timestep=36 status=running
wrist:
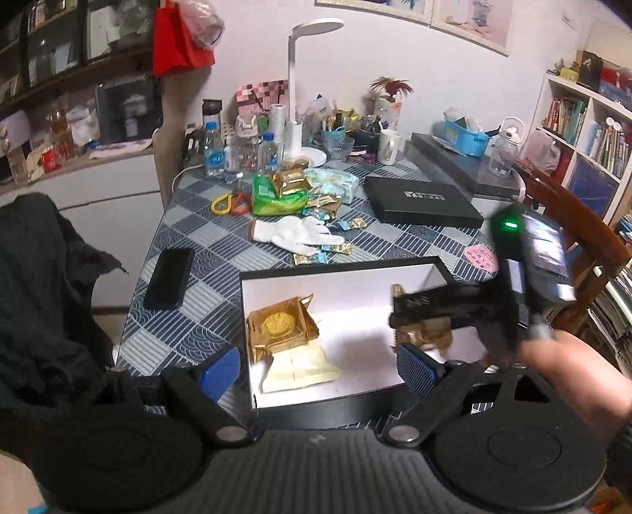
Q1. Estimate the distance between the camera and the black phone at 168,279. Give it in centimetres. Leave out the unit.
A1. 51.4

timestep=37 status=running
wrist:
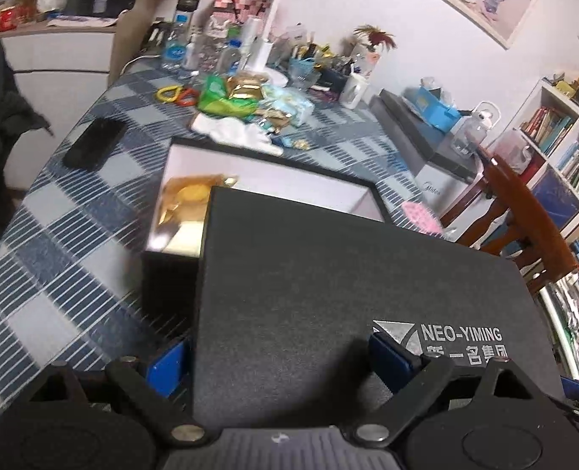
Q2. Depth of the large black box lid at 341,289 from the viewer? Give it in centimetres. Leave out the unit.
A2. 16.3

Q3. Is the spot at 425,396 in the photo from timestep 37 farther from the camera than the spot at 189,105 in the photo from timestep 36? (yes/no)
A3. no

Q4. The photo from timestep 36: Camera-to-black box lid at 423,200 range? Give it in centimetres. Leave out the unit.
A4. 77.2

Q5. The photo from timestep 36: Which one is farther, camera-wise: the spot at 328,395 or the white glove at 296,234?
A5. white glove at 296,234

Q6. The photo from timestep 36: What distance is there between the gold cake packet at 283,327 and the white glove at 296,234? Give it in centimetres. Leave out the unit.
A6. 30.6

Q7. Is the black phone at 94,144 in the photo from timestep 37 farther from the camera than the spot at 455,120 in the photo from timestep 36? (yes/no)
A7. no

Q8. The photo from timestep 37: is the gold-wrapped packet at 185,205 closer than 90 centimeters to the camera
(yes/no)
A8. yes

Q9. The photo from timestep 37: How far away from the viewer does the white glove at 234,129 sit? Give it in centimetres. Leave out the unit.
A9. 65.0

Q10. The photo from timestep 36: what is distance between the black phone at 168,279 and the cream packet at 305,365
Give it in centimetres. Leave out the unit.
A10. 32.0

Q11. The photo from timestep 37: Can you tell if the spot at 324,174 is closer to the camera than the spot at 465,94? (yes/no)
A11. yes

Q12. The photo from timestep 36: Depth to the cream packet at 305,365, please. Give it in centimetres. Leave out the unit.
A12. 37.9

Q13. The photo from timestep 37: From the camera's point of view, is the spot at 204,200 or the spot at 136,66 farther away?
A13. spot at 136,66

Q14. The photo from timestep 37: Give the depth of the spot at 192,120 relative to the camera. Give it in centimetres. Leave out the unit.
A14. 60.7

